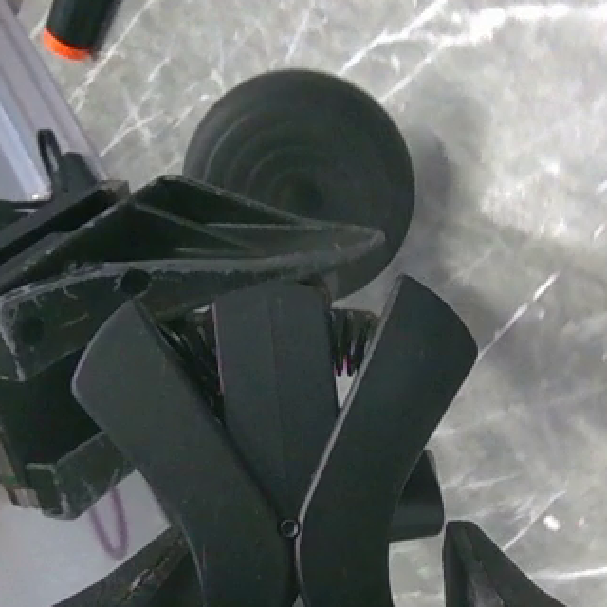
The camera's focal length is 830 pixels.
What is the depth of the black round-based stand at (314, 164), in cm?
38.6
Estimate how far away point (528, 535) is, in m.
0.40
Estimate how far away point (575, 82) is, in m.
0.36
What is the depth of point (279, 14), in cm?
47.1
